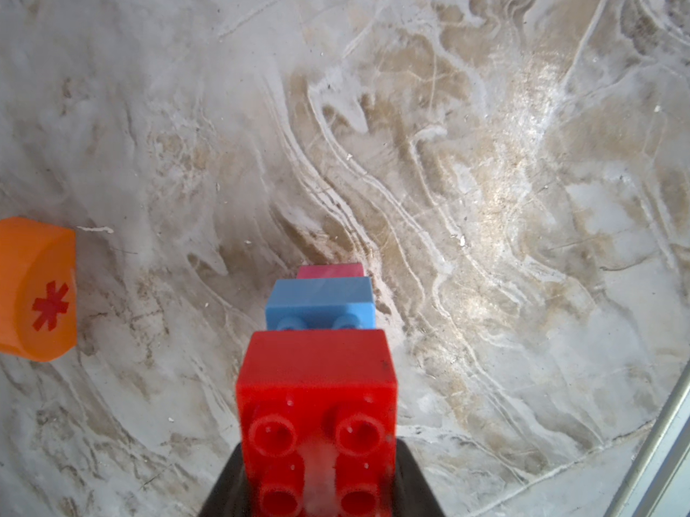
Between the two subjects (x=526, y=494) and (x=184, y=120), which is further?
(x=526, y=494)

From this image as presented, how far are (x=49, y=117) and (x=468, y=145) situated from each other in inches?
7.50

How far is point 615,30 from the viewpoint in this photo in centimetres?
15.1

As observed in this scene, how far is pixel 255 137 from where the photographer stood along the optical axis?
0.530 feet

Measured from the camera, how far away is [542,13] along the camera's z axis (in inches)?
5.84

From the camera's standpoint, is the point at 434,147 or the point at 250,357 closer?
the point at 250,357

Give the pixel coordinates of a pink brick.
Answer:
(329, 271)

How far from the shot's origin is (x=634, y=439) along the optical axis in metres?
0.213

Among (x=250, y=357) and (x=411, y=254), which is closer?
(x=250, y=357)

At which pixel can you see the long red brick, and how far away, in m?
[316, 382], 0.070 m

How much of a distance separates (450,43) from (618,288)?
135 millimetres

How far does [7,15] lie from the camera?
14.5 cm

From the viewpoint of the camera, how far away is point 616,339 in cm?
19.3

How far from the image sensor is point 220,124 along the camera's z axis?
16.0cm

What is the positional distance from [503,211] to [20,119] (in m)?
0.227

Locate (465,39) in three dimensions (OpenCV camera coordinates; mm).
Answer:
(49, -84, 151)

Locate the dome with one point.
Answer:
(1, 287)

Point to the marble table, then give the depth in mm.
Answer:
[511, 141], 163 mm

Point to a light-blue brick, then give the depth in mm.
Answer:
(317, 304), 101 mm

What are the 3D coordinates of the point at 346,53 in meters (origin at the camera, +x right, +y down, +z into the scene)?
(0.000, -0.081, 0.152)

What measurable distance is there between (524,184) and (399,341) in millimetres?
93

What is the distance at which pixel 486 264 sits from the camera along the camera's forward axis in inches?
7.10
